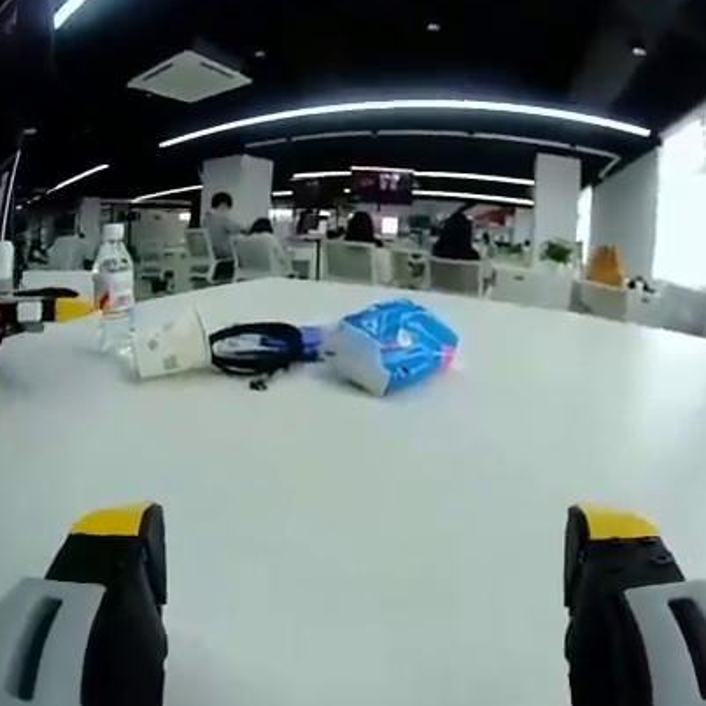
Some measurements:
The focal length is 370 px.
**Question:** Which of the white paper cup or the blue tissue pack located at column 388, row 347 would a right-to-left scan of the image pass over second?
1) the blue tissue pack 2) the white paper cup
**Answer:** 2) the white paper cup

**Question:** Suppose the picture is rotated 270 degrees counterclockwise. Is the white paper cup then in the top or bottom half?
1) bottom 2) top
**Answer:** 2) top

